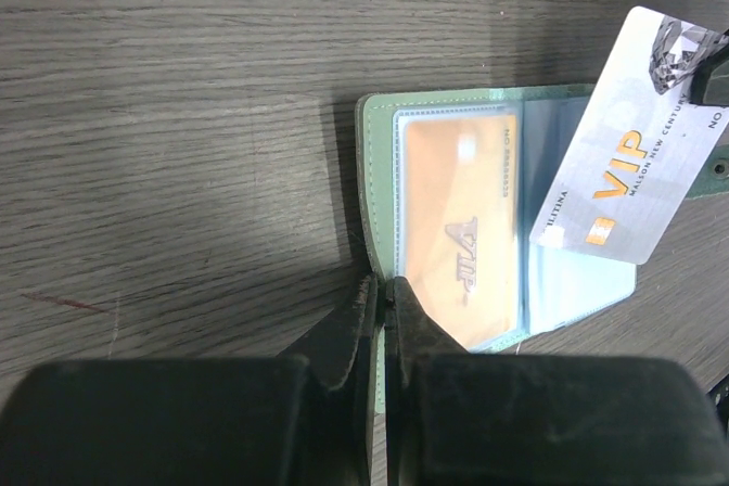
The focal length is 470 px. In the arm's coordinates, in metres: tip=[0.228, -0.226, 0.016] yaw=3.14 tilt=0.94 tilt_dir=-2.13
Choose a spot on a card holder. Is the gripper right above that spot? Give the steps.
Card holder: pixel (373, 173)
Spot straight below the gripper: (371, 282)
Error right in the image ≈ -0.006 m
Error up in the image ≈ 0.035 m
Image right, in the arm's axes = (cos(yaw), sin(yaw)) = (cos(3.14), sin(3.14)) = (-1.000, 0.002)
Image up, in the arm's axes = (-sin(yaw), cos(yaw)) = (-0.002, -1.000)
Move = error right × image right + error up × image up = -0.006 × (-1.000, 0.002) + 0.035 × (-0.002, -1.000) = (0.006, -0.035) m
Target = tip + move = (0.228, -0.226) + (0.006, -0.035) = (0.234, -0.261) m
Length of the move = √(0.006² + (-0.035)²) = 0.036 m
Lined up (within 0.02 m)? 0.036 ≥ 0.02, so no
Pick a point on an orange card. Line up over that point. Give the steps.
Orange card: pixel (462, 227)
Spot straight below the gripper: (371, 282)
Error right in the image ≈ 0.029 m
Error up in the image ≈ 0.017 m
Image right, in the arm's axes = (cos(yaw), sin(yaw)) = (cos(3.14), sin(3.14)) = (-1.000, 0.002)
Image up, in the arm's axes = (-sin(yaw), cos(yaw)) = (-0.002, -1.000)
Move = error right × image right + error up × image up = 0.029 × (-1.000, 0.002) + 0.017 × (-0.002, -1.000) = (-0.029, -0.017) m
Target = tip + move = (0.228, -0.226) + (-0.029, -0.017) = (0.199, -0.243) m
Length of the move = √((-0.029)² + (-0.017)²) = 0.034 m
Lined up before moving (within 0.02 m)? 0.034 ≥ 0.02, so no
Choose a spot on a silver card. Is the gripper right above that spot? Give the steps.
Silver card: pixel (632, 161)
Spot straight below the gripper: (371, 282)
Error right in the image ≈ 0.083 m
Error up in the image ≈ 0.039 m
Image right, in the arm's axes = (cos(yaw), sin(yaw)) = (cos(3.14), sin(3.14)) = (-1.000, 0.002)
Image up, in the arm's axes = (-sin(yaw), cos(yaw)) = (-0.002, -1.000)
Move = error right × image right + error up × image up = 0.083 × (-1.000, 0.002) + 0.039 × (-0.002, -1.000) = (-0.083, -0.039) m
Target = tip + move = (0.228, -0.226) + (-0.083, -0.039) = (0.145, -0.265) m
Length of the move = √((-0.083)² + (-0.039)²) = 0.092 m
Lined up (within 0.02 m)? 0.092 ≥ 0.02, so no
